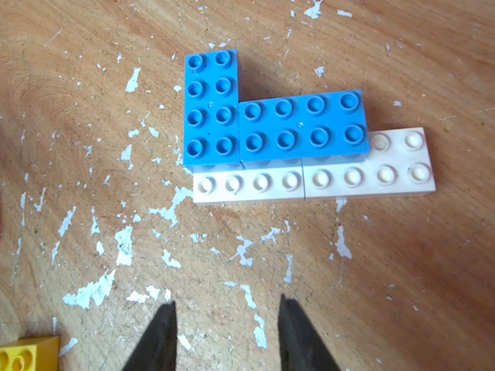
Q1. To slide the white lego brick at (396, 169) away from the centre of the photo, which side of it should I push, left or right?
A1. left

Q2. Would sliding the white lego brick at (396, 169) leftward in the image start closing the horizontal gap to the blue brick at (314, 125)?
A2. yes

Q3. Splitting the photo into two halves along a vertical line through the gripper, is the blue brick at (314, 125) found in the left or right part?
A3. right

